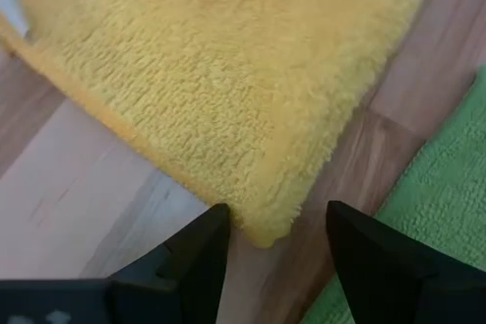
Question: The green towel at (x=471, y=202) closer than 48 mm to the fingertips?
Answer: No

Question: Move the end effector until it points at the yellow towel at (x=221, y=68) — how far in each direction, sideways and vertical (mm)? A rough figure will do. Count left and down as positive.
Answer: +19, -47

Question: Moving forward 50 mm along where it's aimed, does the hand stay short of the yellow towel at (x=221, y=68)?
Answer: No

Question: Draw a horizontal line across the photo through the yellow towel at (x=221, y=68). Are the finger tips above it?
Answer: No

